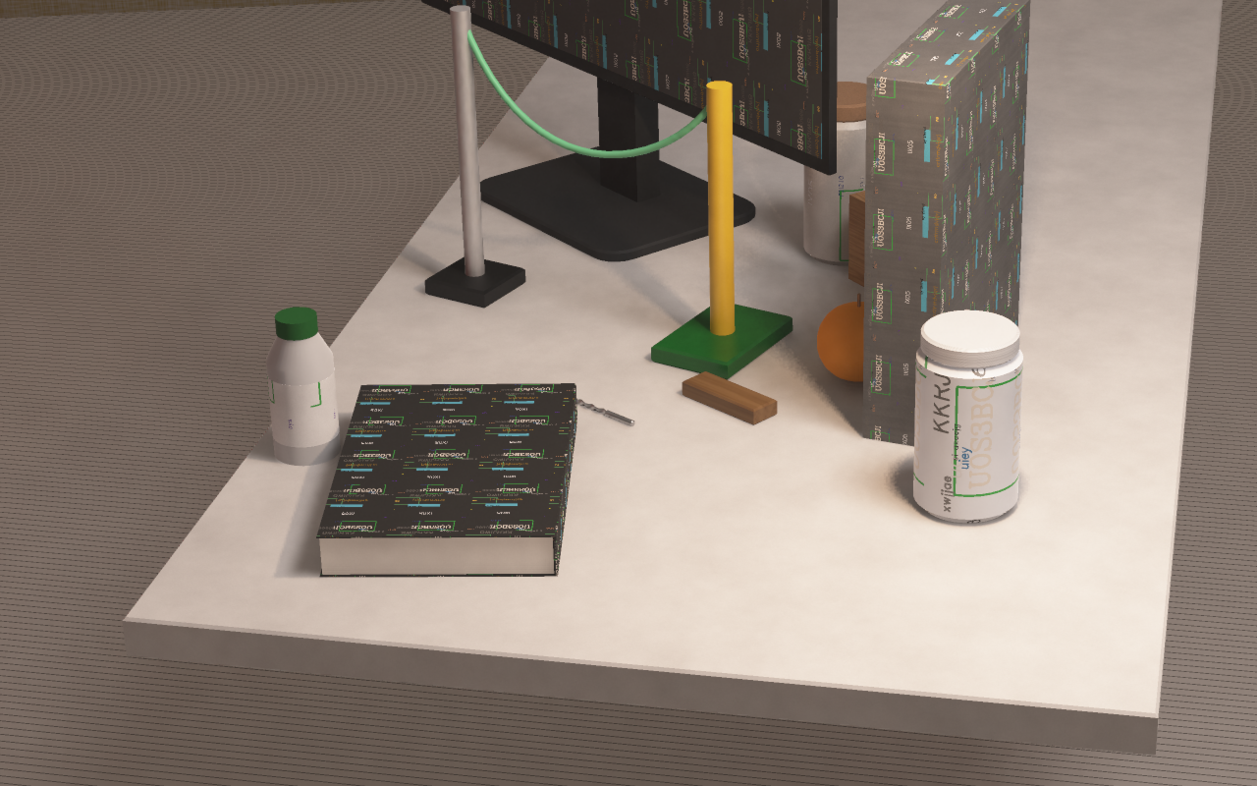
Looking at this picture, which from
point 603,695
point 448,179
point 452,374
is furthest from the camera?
point 448,179

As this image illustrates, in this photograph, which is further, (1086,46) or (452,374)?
(1086,46)

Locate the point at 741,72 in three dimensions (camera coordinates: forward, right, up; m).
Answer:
(2.198, 0.091, 0.258)

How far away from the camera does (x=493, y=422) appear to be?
1961mm

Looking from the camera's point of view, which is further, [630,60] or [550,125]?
[550,125]

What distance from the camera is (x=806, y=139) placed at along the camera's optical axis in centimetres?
215.3

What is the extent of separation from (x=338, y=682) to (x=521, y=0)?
809 mm

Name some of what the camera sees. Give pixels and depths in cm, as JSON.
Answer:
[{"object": "jar", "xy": [967, 416], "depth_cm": 182.9}, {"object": "block", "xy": [730, 398], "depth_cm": 202.7}]

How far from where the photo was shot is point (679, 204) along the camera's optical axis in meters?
2.385

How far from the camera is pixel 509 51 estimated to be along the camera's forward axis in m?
4.700

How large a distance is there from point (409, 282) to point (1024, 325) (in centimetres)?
51.0

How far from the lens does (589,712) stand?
110.05 inches

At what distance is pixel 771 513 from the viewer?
1891mm

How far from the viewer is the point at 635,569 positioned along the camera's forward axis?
1826mm

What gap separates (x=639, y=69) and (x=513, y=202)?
0.579 ft

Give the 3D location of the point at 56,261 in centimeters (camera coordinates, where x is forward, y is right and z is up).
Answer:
(391.1, -81.9, 18.8)

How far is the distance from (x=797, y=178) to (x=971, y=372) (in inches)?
26.46

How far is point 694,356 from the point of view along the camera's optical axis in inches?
82.41
